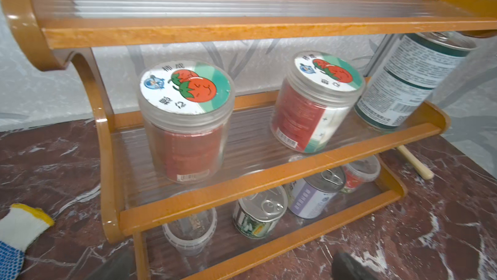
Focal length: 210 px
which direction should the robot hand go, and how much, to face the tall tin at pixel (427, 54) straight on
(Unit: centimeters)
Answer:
right: 23.3 centimetres, up: 6.9 centimetres
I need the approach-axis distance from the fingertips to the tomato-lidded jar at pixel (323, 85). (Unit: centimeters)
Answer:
14.8 centimetres
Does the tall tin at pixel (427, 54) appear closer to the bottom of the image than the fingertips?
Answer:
no
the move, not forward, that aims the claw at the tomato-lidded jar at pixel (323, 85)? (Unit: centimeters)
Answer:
right: 9.4 centimetres, up: 4.6 centimetres
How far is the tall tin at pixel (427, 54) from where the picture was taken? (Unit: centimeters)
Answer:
24.2 centimetres
